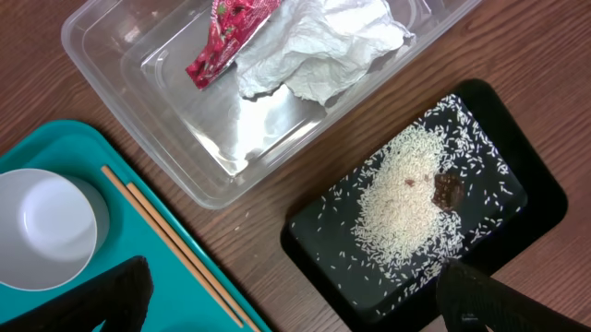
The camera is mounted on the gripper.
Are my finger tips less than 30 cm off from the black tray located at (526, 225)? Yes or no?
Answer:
no
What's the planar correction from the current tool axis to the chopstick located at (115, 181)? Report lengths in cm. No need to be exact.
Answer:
The in-plane displacement from the gripper axis to the chopstick located at (115, 181) amounts to 20 cm left and 8 cm down.
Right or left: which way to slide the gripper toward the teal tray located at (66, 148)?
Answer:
Left, that's it.
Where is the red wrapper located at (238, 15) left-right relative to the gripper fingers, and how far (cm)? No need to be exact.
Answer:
I'd say 5 cm left.
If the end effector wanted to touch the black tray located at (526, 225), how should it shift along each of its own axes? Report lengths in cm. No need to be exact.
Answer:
Move the gripper 27 cm right, 14 cm down and 22 cm forward.
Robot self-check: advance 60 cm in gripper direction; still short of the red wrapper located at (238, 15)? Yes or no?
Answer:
no
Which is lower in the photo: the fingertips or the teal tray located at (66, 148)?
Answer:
The fingertips are lower in the photo.
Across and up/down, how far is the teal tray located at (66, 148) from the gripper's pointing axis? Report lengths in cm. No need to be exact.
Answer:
To center the teal tray located at (66, 148) on the tool axis, the gripper moves 25 cm left and 5 cm down.
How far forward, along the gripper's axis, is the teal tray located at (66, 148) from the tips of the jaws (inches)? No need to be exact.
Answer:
Approximately 9 in.
